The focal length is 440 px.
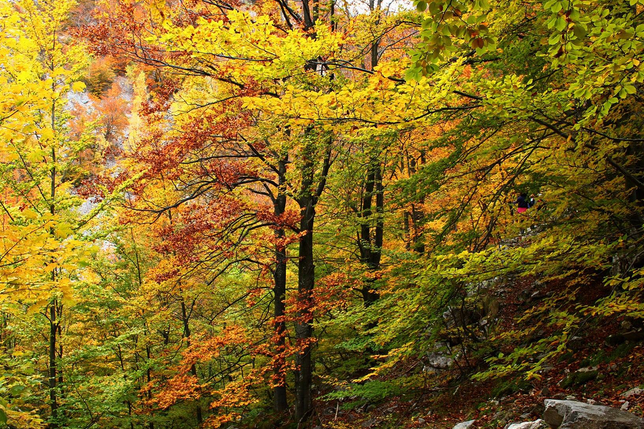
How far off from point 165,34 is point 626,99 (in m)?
4.90

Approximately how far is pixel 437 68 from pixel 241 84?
6.83 meters

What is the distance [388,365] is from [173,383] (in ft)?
16.8

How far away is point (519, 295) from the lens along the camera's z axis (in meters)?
8.50

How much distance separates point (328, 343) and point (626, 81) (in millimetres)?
9393

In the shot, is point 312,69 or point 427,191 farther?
point 312,69

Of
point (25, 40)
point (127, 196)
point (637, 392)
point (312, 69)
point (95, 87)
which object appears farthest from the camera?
point (95, 87)

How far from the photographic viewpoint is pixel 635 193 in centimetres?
504

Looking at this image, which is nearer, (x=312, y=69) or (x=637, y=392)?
(x=637, y=392)

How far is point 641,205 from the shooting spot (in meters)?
4.91

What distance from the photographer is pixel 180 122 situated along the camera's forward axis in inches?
345

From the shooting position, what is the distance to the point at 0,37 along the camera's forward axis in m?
3.29

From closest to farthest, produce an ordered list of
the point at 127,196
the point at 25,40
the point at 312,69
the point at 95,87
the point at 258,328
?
the point at 25,40 < the point at 312,69 < the point at 258,328 < the point at 127,196 < the point at 95,87

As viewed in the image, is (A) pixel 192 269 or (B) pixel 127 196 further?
(B) pixel 127 196

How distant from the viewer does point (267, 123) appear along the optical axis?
7.81 meters

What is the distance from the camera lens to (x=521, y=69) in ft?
15.4

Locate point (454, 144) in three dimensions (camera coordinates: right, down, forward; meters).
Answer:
(1.36, -0.73, 4.61)

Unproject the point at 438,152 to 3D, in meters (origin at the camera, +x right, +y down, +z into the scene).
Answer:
(2.90, -1.54, 11.12)

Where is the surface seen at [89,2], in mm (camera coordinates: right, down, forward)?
(-21026, -19143, 38271)

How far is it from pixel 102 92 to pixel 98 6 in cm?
2685

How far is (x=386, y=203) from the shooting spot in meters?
5.74

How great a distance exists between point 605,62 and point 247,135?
745 centimetres

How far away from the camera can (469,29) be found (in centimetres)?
204
